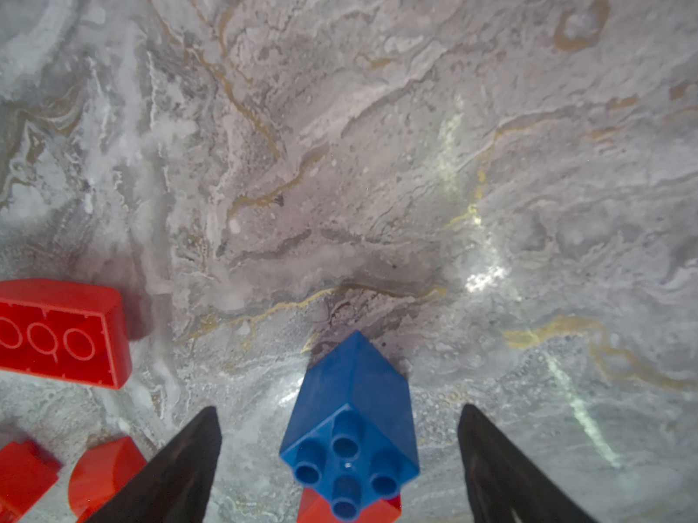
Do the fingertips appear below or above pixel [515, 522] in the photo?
above
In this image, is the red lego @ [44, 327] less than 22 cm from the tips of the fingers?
yes
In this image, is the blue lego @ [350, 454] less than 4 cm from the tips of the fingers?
yes
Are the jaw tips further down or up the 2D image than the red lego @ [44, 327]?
down
